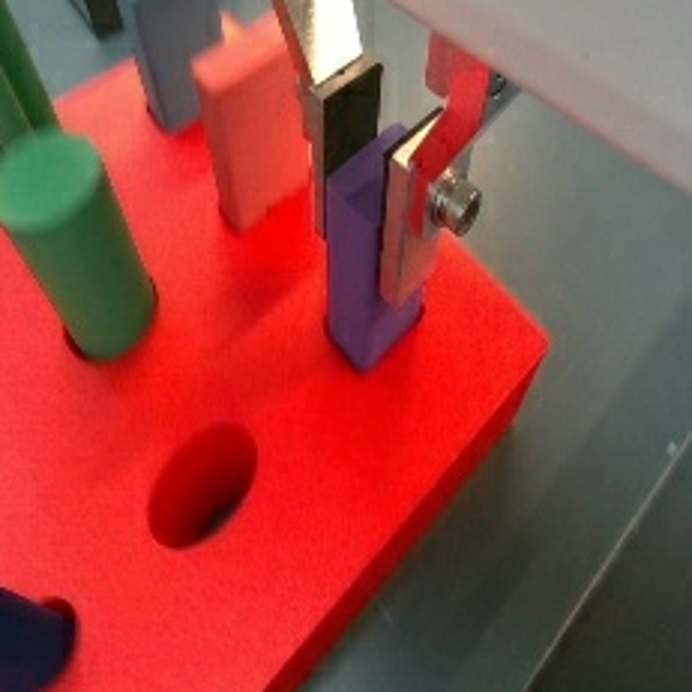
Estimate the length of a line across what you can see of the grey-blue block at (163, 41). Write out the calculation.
Real size ≈ 4.0 cm
Endpoints: (133, 46), (219, 32)
Size in the image = √((219 − 133)² + (46 − 32)²) = 87 px
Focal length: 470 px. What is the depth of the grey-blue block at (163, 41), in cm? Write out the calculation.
Depth = focal length × real size / size in the image = 470 × 4.0 / 87 = 21.6 cm
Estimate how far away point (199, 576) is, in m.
0.143
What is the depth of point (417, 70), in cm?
33.2
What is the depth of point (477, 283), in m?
0.188
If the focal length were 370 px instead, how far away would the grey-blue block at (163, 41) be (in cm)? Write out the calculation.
Depth = focal length × real size / size in the image = 370 × 4.0 / 87 = 17.0 cm
